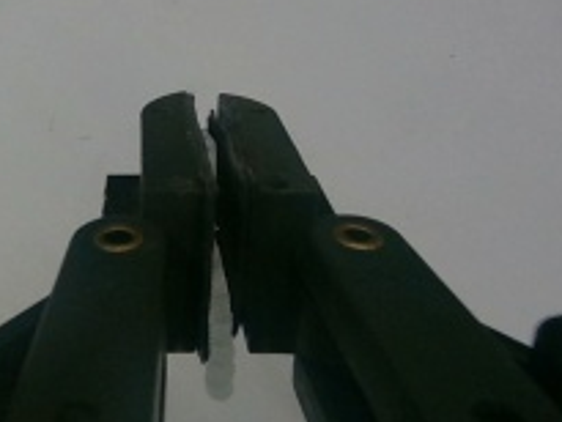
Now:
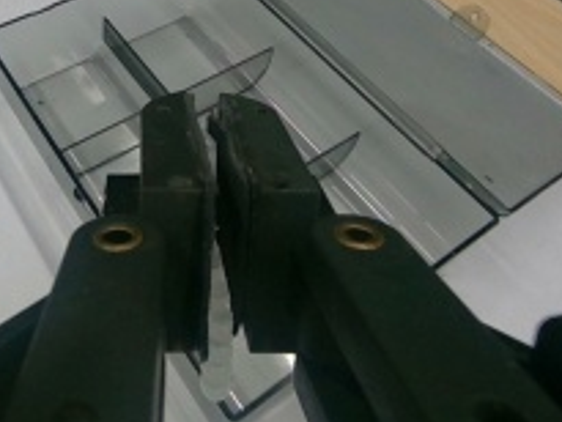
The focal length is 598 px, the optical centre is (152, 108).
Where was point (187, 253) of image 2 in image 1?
on the gripper
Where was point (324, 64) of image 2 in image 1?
out of view
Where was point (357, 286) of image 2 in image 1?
on the gripper
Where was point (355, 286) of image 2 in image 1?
on the gripper
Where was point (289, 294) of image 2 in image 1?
on the gripper
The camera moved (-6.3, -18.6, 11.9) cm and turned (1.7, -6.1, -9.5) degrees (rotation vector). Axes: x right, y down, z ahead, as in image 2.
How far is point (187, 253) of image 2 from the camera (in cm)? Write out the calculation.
In image 1: it moves with the camera, so can't triangulate
Depth ~ 8.1 cm
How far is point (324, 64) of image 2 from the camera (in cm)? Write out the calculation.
In image 1: out of view, so can't triangulate
Depth ~ 26.4 cm
